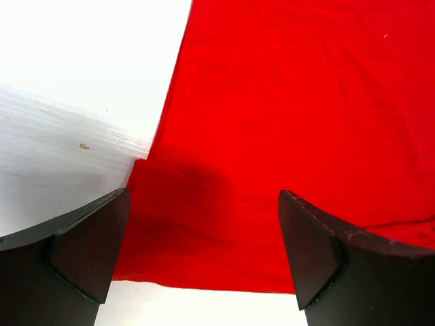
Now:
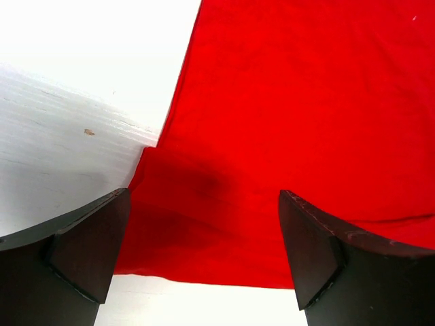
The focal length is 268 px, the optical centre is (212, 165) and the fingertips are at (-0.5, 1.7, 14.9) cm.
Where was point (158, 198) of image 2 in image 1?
[150, 207]
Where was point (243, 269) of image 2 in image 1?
[235, 275]
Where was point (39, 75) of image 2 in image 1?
[38, 95]
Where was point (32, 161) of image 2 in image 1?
[31, 174]
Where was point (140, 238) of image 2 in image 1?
[133, 245]
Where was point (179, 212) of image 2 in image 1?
[171, 220]
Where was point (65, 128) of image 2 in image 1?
[62, 143]
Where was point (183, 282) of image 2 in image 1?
[176, 287]
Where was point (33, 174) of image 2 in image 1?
[32, 186]
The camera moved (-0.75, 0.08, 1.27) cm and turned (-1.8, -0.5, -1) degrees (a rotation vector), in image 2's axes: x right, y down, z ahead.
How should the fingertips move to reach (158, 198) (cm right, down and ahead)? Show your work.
Same point in image 1: (150, 207)
Lens distortion: small
Without the rotation = (150, 207) rotated by (1.8, 0.5, 1) degrees = (152, 197)
Disparity in x = 152 − 158 = -6 px, too small to triangulate
Depth by eye ≈ 19.6 cm
Right of the camera = (x − centre x) × depth ÷ focal length = (158 − 212) × 19.6 ÷ 268 = -3.9 cm
Down from the camera = (y − centre y) × depth ÷ focal length = (198 − 165) × 19.6 ÷ 268 = 2.4 cm
Offset = (right, down, depth) − fingertips = (-3.9, 2.4, 19.6) − (-0.5, 1.7, 14.9) = (-3.4, 0.7, 4.7) cm
Is that point where the fingertips would close? no
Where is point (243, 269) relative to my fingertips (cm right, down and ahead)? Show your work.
Same point in image 1: (235, 275)
Lens distortion: small
Without the rotation = (235, 275) rotated by (1.8, 0.5, 1) degrees = (235, 266)
Disparity in x = 235 − 243 = -8 px, too small to triangulate
Depth by eye ≈ 25.1 cm
Right of the camera ≈ 3.0 cm
Down from the camera ≈ 9.9 cm
Offset = (right, down, depth) − fingertips = (3.0, 9.9, 25.1) − (-0.5, 1.7, 14.9) = (3.5, 8.2, 10.2) cm
Is that point where the fingertips would close? no
